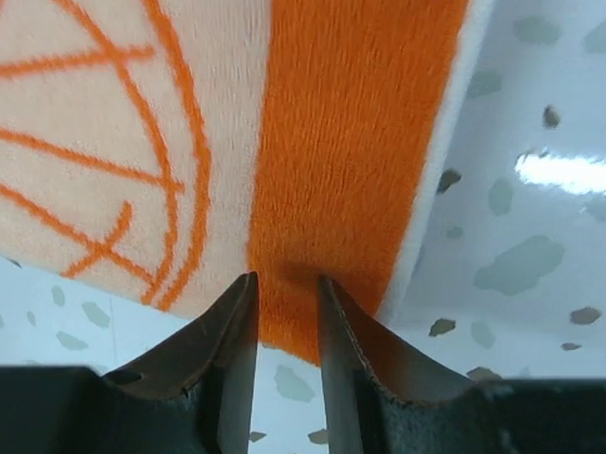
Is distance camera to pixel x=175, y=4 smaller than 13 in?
Yes.
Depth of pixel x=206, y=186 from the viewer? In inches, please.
6.4 in.
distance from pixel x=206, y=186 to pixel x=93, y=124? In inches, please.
1.7 in.
